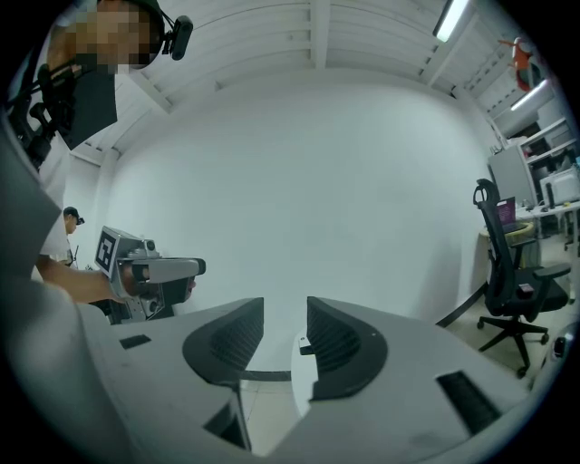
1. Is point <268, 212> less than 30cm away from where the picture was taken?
Nope
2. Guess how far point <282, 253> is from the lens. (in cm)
I'd estimate 80.4cm.
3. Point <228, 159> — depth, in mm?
Somewhere near 896mm.
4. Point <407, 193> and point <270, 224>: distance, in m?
Close to 0.954m.
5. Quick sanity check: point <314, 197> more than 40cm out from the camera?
Yep
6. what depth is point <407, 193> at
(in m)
0.737m from the camera.
